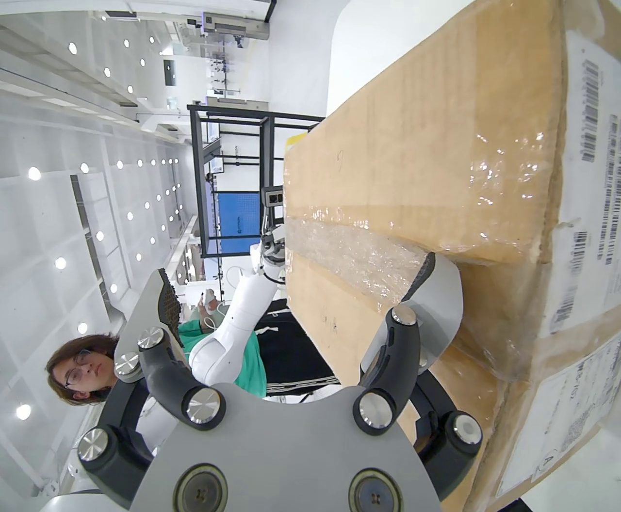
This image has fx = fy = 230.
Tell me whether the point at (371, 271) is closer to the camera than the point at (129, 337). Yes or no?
No.
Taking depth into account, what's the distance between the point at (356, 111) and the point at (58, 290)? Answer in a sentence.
The 3D distance between the point at (356, 111) and the point at (58, 290) comes to 572.2 centimeters.
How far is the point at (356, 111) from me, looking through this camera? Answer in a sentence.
Seen from the camera, the point at (356, 111) lies at a depth of 16.5 centimeters.
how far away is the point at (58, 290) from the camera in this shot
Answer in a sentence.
The point at (58, 290) lies at roughly 394.8 centimeters from the camera.
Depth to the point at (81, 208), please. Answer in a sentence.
The estimated depth of the point at (81, 208) from the camera is 441.4 centimeters.
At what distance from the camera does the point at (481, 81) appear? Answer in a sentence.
The photo places the point at (481, 81) at a depth of 8.5 centimeters.
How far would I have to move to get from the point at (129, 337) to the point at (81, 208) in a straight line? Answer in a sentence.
The point at (129, 337) and the point at (81, 208) are 599.7 centimeters apart.
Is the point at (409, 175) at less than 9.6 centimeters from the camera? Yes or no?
No.
